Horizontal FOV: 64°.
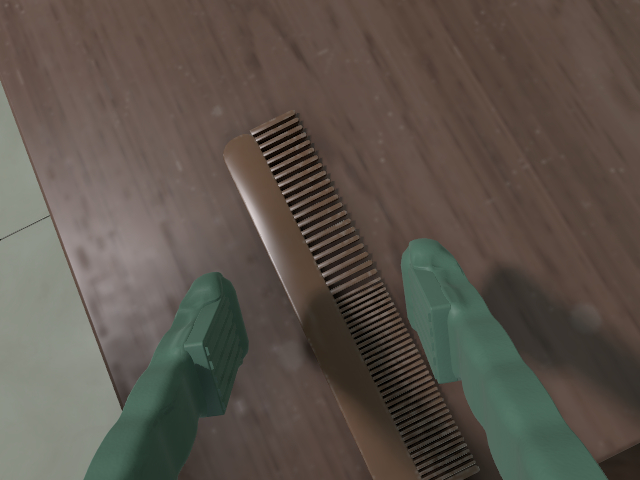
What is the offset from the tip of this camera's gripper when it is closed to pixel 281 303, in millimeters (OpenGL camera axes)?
(-18, -7, -49)

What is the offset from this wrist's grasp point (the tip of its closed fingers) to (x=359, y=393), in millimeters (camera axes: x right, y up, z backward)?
(15, -42, -34)

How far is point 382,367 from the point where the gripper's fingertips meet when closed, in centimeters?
5.4

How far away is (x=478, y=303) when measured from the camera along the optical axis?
0.135 m

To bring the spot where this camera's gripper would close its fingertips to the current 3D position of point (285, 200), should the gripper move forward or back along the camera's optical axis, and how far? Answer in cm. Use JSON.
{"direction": "forward", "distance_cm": 5.4}

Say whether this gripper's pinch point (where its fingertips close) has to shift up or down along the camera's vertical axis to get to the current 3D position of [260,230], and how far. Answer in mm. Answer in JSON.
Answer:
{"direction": "up", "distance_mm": 25}

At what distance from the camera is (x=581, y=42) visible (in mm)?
235

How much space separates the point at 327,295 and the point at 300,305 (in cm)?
1.2

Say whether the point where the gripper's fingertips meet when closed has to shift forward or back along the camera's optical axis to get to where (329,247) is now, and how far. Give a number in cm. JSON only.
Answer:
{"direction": "forward", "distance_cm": 5.2}

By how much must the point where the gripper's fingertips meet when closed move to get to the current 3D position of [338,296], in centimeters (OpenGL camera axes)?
(0.7, -0.4, -4.7)

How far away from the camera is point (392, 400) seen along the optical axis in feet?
0.690

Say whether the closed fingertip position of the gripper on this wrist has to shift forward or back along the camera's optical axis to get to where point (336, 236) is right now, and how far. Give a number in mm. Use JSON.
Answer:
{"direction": "forward", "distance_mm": 49}

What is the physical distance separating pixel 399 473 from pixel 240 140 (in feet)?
0.523

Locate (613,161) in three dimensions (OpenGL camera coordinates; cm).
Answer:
(12.9, 3.4, -22.3)

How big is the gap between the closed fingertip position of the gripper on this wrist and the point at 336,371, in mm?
50

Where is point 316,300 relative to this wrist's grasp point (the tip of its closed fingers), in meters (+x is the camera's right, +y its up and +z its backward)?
(-0.002, -0.005, -0.044)

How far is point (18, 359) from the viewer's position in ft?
3.332

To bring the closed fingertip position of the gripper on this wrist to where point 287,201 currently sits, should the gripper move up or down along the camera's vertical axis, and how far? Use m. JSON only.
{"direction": "up", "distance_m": 0.039}

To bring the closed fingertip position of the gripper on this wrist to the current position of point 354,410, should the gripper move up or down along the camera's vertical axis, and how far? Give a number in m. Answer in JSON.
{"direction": "down", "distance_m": 0.049}
